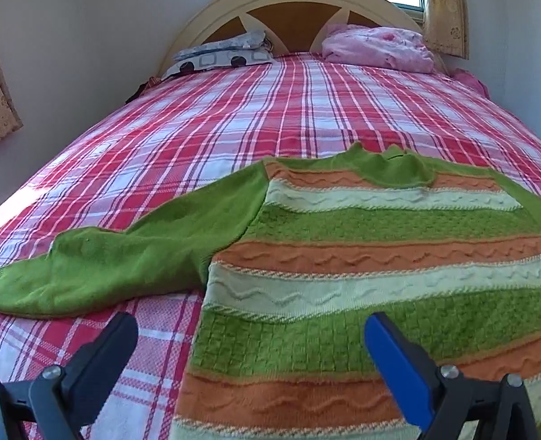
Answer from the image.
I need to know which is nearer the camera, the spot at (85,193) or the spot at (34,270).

the spot at (34,270)

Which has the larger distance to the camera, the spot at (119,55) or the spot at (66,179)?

the spot at (119,55)

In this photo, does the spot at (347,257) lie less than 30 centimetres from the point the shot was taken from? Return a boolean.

true

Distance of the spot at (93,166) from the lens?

45.6 centimetres

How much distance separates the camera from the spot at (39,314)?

18.8 centimetres

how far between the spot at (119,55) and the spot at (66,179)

167.6 centimetres

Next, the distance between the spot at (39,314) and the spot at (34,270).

8.4 centimetres

